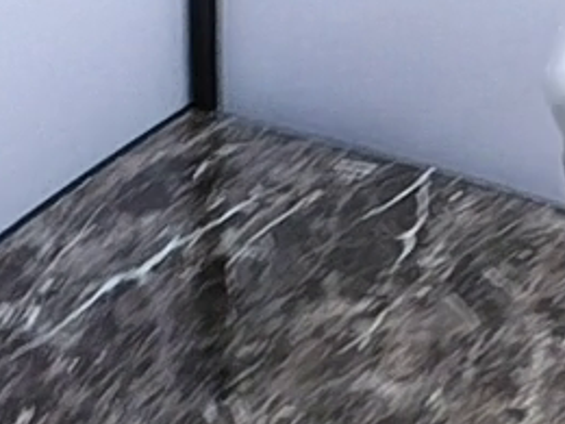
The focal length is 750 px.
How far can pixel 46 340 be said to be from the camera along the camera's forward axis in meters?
0.534

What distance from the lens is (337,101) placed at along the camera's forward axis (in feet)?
2.866

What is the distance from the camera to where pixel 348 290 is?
58.2 cm

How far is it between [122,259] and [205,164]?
176 millimetres

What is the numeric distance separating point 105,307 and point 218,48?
455 mm

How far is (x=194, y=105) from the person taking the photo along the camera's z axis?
3.100 ft

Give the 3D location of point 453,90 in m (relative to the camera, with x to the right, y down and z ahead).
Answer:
(0.182, -0.135, 0.791)

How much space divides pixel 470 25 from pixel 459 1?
0.091 feet

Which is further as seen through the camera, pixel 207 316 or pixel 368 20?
pixel 368 20

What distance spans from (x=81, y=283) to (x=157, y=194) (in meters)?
0.145

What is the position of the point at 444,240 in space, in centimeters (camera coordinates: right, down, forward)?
(14.1, 2.4, 64.3)

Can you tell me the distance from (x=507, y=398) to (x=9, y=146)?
494 millimetres

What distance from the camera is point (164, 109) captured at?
0.886 metres

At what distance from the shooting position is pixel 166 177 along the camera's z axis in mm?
740

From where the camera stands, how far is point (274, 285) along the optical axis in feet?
1.932

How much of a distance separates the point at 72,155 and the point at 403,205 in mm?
342

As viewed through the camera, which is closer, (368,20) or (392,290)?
(392,290)

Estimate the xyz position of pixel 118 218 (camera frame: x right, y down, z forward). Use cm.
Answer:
(-15.1, 0.4, 67.7)

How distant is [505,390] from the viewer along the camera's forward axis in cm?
48.7

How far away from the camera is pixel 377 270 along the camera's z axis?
60.6 centimetres
